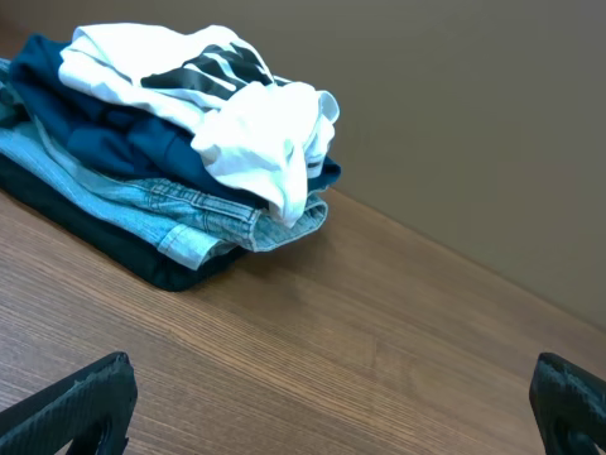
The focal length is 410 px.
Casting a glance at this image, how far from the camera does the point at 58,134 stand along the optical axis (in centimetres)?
34.1

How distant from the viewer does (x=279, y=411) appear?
282mm

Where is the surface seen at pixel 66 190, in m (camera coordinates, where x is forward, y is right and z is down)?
(0.332, -0.183, -0.029)

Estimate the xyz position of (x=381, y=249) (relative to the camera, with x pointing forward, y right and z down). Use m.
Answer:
(0.536, 0.105, 0.029)

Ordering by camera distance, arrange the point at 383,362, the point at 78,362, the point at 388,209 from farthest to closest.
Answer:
the point at 388,209
the point at 383,362
the point at 78,362

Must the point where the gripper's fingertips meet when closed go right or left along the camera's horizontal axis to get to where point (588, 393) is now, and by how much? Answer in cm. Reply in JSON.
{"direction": "right", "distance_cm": 4.5}

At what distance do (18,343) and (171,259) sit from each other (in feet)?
0.349

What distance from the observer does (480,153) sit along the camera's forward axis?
1.829 ft

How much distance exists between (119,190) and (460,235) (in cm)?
48.6

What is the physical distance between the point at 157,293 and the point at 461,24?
460 millimetres

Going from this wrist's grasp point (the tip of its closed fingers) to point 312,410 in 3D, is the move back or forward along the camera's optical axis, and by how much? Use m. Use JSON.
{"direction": "forward", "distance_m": 0.199}

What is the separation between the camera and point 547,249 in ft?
1.978

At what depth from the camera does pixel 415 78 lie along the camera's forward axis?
0.531 meters

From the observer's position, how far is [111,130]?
1.110 ft

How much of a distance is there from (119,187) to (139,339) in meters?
0.126

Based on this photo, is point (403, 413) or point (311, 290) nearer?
point (403, 413)

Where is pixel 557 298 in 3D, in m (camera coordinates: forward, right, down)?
(0.639, 0.420, 0.118)

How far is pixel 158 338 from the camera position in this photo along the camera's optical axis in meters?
0.290

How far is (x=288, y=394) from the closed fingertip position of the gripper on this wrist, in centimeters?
21.9

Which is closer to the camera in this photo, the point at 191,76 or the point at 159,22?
the point at 191,76

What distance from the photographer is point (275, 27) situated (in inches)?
21.27

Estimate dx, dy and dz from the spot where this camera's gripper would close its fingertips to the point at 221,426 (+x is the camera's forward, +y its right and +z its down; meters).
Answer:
(0.162, -0.057, 0.089)

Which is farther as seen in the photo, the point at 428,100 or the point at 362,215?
the point at 362,215

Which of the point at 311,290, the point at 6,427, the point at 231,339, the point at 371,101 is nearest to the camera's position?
the point at 6,427

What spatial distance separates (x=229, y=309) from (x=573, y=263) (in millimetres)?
551

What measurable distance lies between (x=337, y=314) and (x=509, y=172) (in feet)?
1.148

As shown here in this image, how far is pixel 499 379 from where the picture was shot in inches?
16.39
